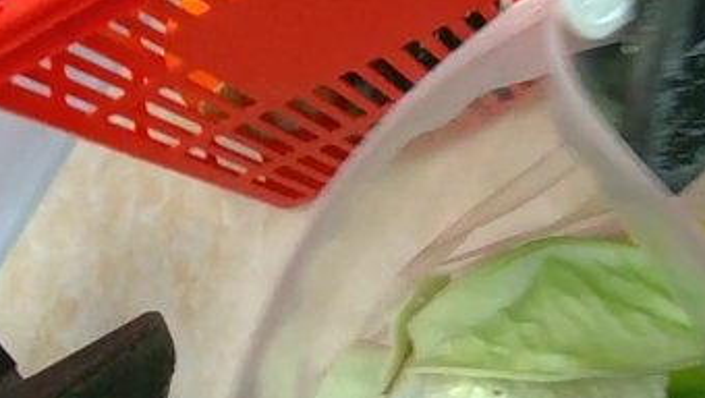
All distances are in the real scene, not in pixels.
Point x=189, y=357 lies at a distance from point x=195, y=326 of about 1.9 centimeters.
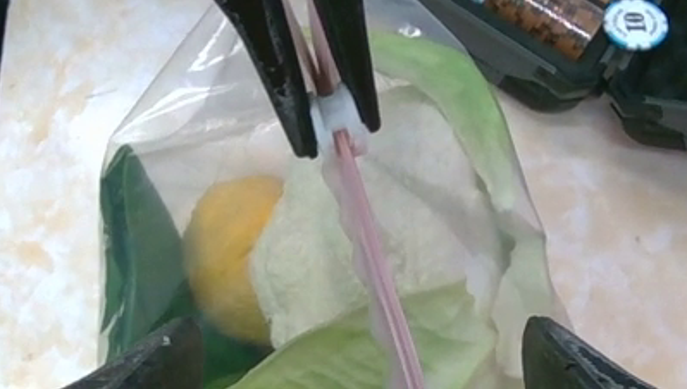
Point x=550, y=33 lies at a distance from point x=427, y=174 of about 30.1 centimeters.
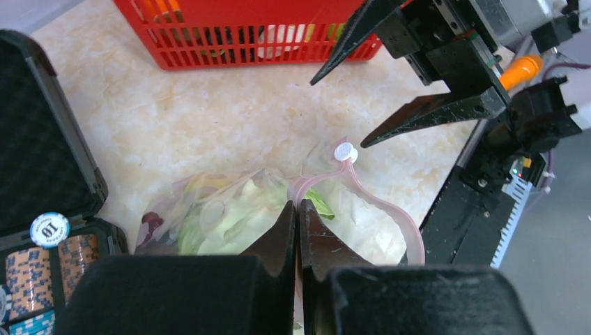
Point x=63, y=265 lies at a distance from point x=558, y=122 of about 63.5 centimeters.
